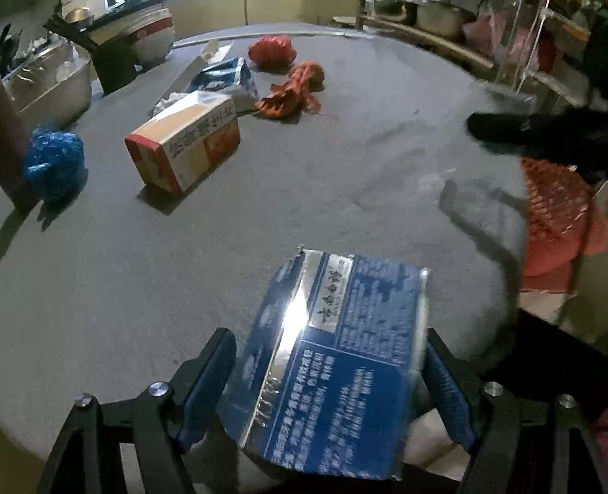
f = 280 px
I want the one farther from the camera, the surface at [466, 479] or the surface at [429, 354].
A: the surface at [429, 354]
B: the surface at [466, 479]

A

The surface at [264, 91] or the surface at [203, 472]: which one is farther away from the camera?
A: the surface at [264, 91]
B: the surface at [203, 472]

A

What's the 3D distance the surface at [429, 354] to the surface at [466, 479]?
A: 0.031 m
B: 0.058 m
C: 0.017 m

B

